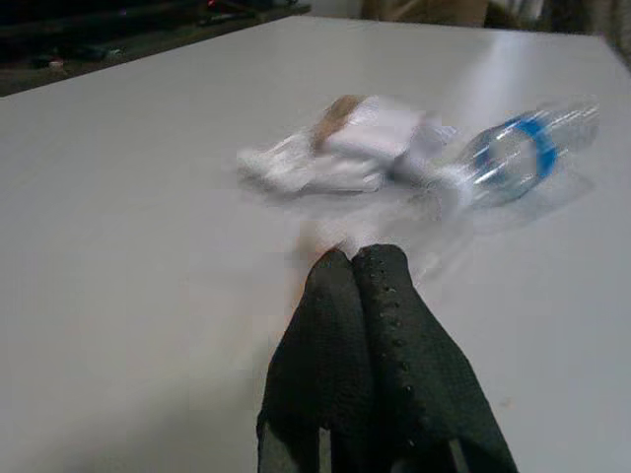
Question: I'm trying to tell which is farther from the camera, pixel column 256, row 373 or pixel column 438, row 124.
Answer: Pixel column 438, row 124.

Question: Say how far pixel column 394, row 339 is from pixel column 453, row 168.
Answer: 202 mm.

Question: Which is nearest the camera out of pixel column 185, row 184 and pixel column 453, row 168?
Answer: Pixel column 453, row 168.

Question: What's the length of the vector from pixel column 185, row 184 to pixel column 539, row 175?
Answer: 247 mm.

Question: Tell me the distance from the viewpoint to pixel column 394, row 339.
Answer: 64 mm.

